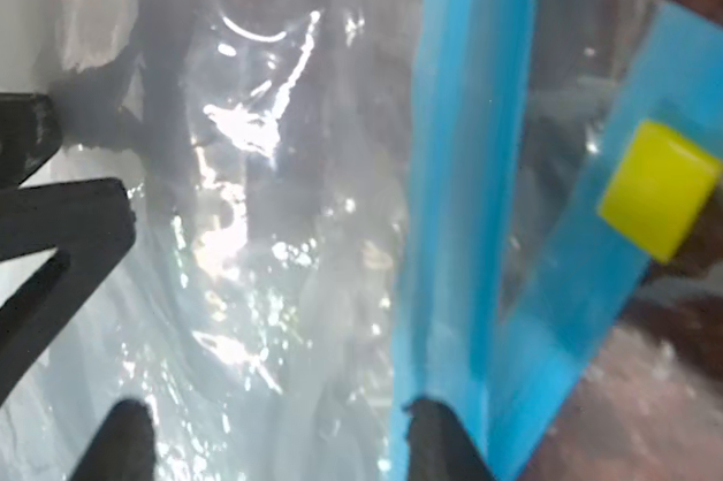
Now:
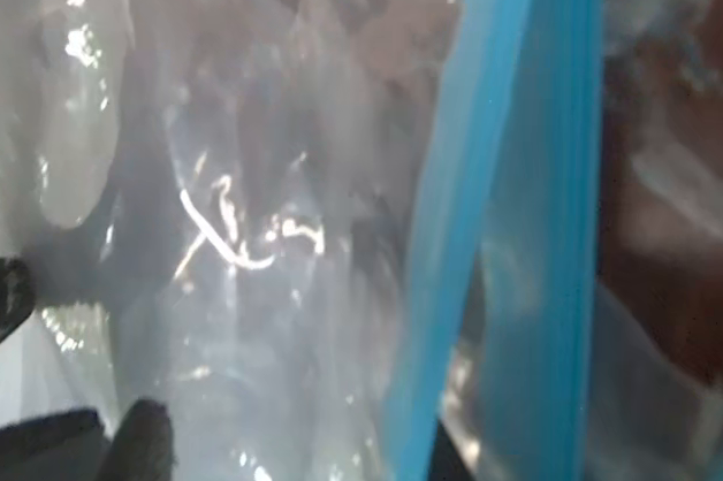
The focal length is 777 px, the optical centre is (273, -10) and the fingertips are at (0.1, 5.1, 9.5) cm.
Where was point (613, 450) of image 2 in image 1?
[559, 81]
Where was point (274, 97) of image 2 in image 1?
out of view
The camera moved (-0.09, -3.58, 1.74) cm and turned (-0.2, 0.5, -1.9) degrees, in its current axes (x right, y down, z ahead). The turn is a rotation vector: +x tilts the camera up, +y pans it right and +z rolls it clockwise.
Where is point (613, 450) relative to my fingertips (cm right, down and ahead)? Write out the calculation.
Same point in image 1: (559, 81)
Lens distortion: small
Corrected for the turn = (559, 81) rotated by (0.2, -0.5, 1.9) degrees = (548, 87)
Parallax in y = 87 - 450 = -363 px
Pixels from centre = 87 - (-10) = 97 px
Depth = (focal length * move down - pixels from centre * move ahead) / parallax = (777 * (-3.58) - 97 * 1.74) / (-363) = (-2781.66 - 168.78) / (-363) = -2950.44 / (-363) = 8.1 cm
Right of the camera: about 3.6 cm
Down from the camera: about 4.5 cm
Offset = (right, down, depth) - fingertips = (3.6, 4.5, 8.1) - (0.1, 5.1, 9.5) = (3.5, -0.6, -1.4) cm
If I closed now, would that point be between the fingertips? maybe
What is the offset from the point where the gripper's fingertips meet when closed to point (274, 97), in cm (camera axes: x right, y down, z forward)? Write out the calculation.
Same point in image 1: out of view, so can't triangulate
Estimated depth: about 11.8 cm
Right of the camera = (x - centre x) * depth / focal length = (274 - 273) * 11.8 / 777 = 0.0 cm
Down from the camera = (y - centre y) * depth / focal length = (97 - (-10)) * 11.8 / 777 = 1.6 cm
Offset = (right, down, depth) - fingertips = (0.0, 1.6, 11.8) - (0.1, 5.1, 9.5) = (-0.1, -3.5, 2.3) cm
If I closed now, would that point be between the fingertips? no
